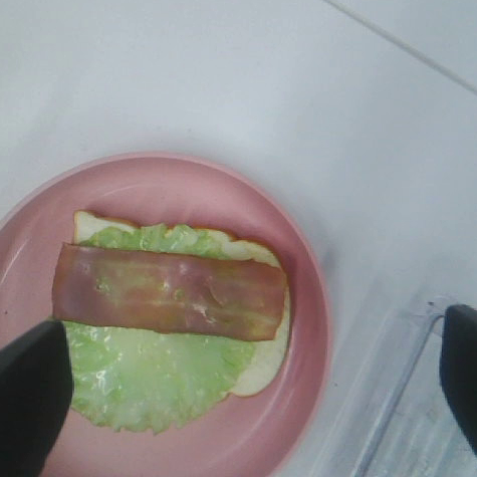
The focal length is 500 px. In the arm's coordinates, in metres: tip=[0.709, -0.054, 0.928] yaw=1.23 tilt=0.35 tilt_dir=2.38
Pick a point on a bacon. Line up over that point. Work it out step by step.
Bacon: at (159, 291)
Where the gripper would land: (198, 260)
Gap right in the image ≈ -0.022 m
Gap up in the image ≈ -0.016 m
Image right, in the arm's axes = (cos(yaw), sin(yaw)) = (cos(1.23), sin(1.23)) = (0.334, 0.942)
Image up, in the arm's axes = (-sin(yaw), cos(yaw)) = (-0.942, 0.334)
Move = gap right × image right + gap up × image up = -0.022 × (0.334, 0.942) + (-0.016) × (-0.942, 0.334) = (0.008, -0.026) m
New position = tip + move = (0.709, -0.054) + (0.008, -0.026) = (0.717, -0.080) m
Length of the move = √(0.008² + (-0.026)²) = 0.027 m
Lined up before the move (within 0.02 m)? 0.027 ≥ 0.02, so no
